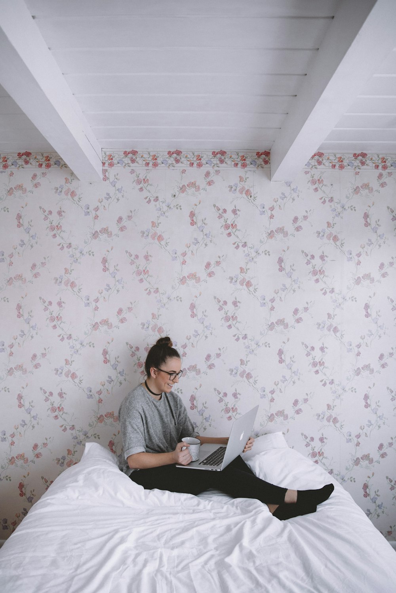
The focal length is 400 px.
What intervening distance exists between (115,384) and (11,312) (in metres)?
0.83

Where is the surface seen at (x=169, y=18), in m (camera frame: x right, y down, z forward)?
(-0.11, -1.04, 1.50)

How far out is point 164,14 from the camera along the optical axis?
4.84 feet

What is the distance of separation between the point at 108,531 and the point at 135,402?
0.72 metres

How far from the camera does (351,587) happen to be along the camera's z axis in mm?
1224

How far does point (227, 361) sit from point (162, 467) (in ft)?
2.61

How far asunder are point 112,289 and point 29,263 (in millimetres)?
573

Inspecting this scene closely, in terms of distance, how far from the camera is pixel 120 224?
104 inches

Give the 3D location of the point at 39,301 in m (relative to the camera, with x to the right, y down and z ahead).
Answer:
(-1.04, 0.04, 2.62)

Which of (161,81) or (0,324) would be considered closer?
(161,81)

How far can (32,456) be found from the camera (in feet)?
8.48

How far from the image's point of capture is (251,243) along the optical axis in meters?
2.66

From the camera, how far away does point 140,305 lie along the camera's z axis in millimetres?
2619

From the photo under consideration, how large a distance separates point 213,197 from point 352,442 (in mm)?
1851

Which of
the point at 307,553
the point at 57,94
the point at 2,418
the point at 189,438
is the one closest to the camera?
the point at 307,553

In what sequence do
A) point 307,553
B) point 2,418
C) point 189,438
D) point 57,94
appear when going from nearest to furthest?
point 307,553 → point 57,94 → point 189,438 → point 2,418

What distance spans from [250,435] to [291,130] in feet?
5.71

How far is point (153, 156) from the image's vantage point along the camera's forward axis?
105 inches

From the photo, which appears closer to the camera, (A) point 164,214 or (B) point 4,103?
(B) point 4,103

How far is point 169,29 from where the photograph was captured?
1548 millimetres

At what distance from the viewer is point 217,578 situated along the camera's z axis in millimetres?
1293

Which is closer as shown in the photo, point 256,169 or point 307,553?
point 307,553

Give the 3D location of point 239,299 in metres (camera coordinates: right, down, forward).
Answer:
(0.27, 0.02, 2.63)
